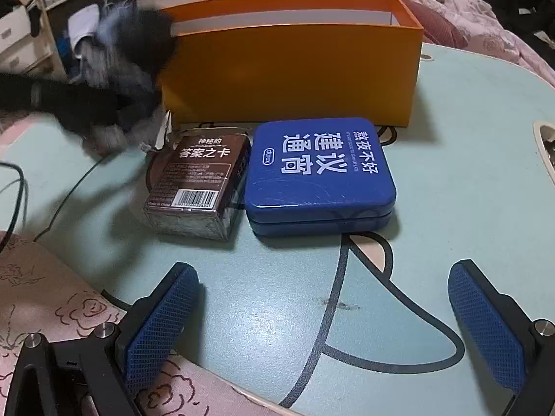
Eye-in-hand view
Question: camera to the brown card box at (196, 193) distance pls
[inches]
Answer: About 4.9 inches.

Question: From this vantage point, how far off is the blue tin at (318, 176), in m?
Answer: About 0.128 meters.

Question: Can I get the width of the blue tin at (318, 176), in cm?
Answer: About 6.2 centimeters.

